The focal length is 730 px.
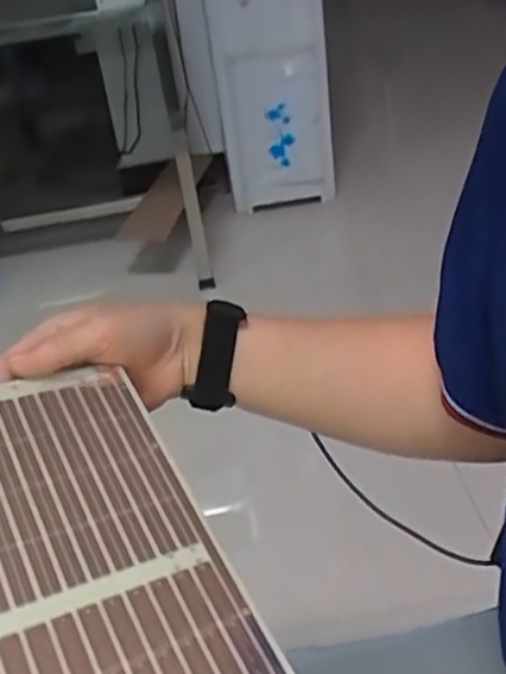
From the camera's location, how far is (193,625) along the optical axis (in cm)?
32.4

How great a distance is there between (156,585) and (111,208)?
1558mm

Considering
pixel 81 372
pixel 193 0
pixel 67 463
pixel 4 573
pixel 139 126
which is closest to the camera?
pixel 4 573

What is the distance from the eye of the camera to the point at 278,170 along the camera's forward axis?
1908mm

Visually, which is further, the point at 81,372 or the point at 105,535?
the point at 81,372

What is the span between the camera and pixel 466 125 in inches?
78.89

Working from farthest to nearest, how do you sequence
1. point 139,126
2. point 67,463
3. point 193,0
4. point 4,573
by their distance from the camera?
point 139,126, point 193,0, point 67,463, point 4,573

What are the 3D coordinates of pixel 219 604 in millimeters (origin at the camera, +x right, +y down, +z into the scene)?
(-15, 120, 333)

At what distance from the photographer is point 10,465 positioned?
14.11 inches

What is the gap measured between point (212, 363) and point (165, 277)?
1.318 metres

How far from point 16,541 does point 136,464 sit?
7.1 centimetres

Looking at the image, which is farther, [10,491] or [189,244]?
[189,244]

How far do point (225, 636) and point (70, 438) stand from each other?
0.417 ft

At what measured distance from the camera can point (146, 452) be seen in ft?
1.256

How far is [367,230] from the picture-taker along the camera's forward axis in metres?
1.920

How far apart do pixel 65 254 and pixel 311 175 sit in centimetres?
64.7

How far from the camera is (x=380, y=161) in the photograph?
1.930 metres

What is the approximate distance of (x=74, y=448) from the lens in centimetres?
37.4

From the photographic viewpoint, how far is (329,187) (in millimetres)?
1873

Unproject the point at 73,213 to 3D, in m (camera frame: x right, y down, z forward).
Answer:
(-0.439, -0.302, 1.787)

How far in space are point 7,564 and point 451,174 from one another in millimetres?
1900

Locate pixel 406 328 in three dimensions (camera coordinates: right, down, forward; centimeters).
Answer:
(9.7, -0.5, 46.3)

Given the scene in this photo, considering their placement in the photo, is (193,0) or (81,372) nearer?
(81,372)
